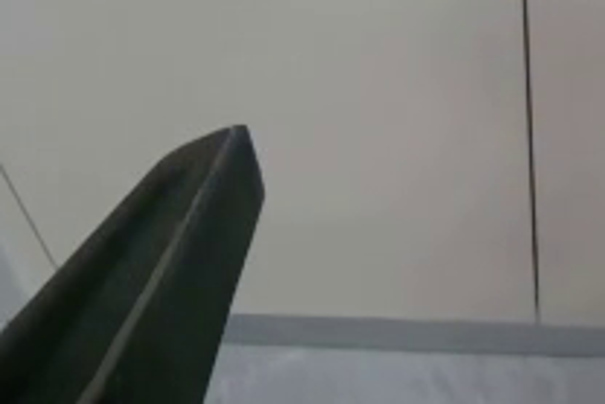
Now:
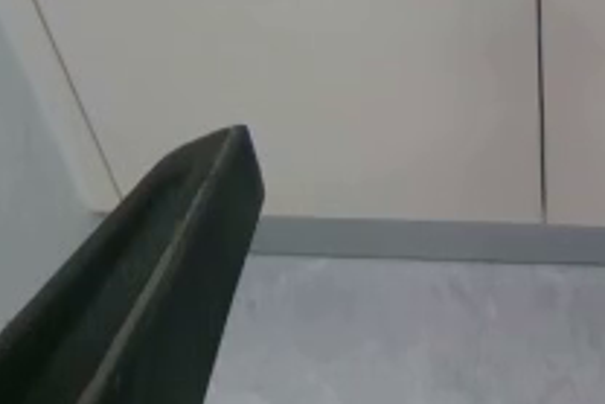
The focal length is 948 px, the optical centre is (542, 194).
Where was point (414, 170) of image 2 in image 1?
[392, 268]
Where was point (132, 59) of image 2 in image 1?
[73, 154]
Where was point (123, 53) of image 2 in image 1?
[63, 148]
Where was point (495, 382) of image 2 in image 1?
out of view
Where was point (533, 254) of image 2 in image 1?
[527, 344]
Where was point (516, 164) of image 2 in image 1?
[506, 262]
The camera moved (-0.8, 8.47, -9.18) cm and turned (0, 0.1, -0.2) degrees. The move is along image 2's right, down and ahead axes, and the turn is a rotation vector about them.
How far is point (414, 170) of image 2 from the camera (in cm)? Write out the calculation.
Match in image 1: (392, 268)
Lens distortion: small
With the camera's turn undone = (392, 268) rotated by (0, -0.1, 0.2) degrees = (390, 267)
Parallax in y = 267 - 170 = 97 px
Pixels from centre = 267 - 194 = 73 px
Depth = (focal length × move down - pixels from centre × move ahead) / parallax = (948 × 8.47 - 73 × (-9.18)) / 97 = (8029.56 - (-670.14)) / 97 = 8699.7 / 97 = 89.7 cm
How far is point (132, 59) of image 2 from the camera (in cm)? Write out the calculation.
Match in image 1: (73, 154)
Lens distortion: small
With the camera's turn undone = (73, 154) rotated by (0, -0.1, 0.2) degrees = (71, 152)
Parallax in y = 152 - 59 = 93 px
Pixels from centre = 152 - 194 = -42 px
Depth = (focal length × move down - pixels from centre × move ahead) / parallax = (948 × 8.47 - (-42) × (-9.18)) / 93 = (8029.56 - 385.56) / 93 = 7644 / 93 = 82.2 cm
